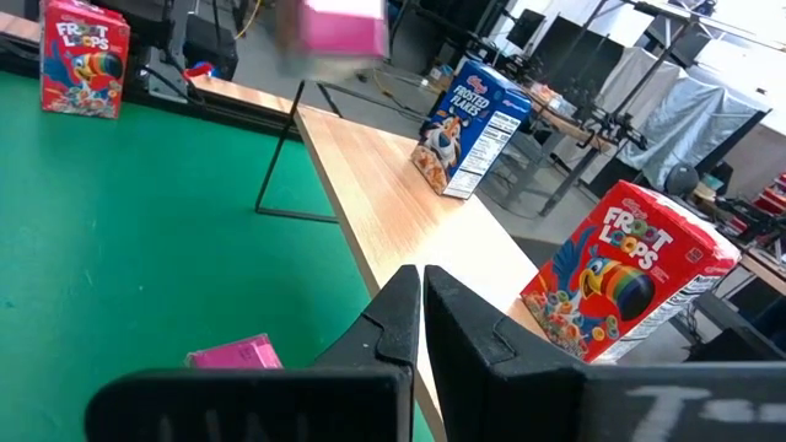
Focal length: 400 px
For grasp planning: is the width of the blue cereal box at 484,108 less than 3.6 cm?
A) No
B) Yes
Answer: A)
I need the red cereal box at 645,257 at the blue cereal box at 484,108. Do I move it left or right in the picture?
A) right
B) left
Answer: B)
Moving the pink box at 249,354 horizontally to reach the red cereal box at 645,257: right or left?
A) left
B) right
Answer: B)
The pink box at 249,354 won't move. To reach it, does the blue cereal box at 484,108 go up or down in the image?
A) down
B) up
Answer: A)
Taking the blue cereal box at 484,108 as the reference, is the pink box at 249,354 closer or farther from the camera's point of view?
A) farther
B) closer
Answer: B)
Image-space vertical direction needed to move the blue cereal box at 484,108 onto the red cereal box at 645,257: up or down?
A) up
B) down
Answer: B)
Choose farther or closer: relative to the camera, which way must the red cereal box at 645,257 move to reach the blue cereal box at 484,108?
A) closer
B) farther
Answer: B)
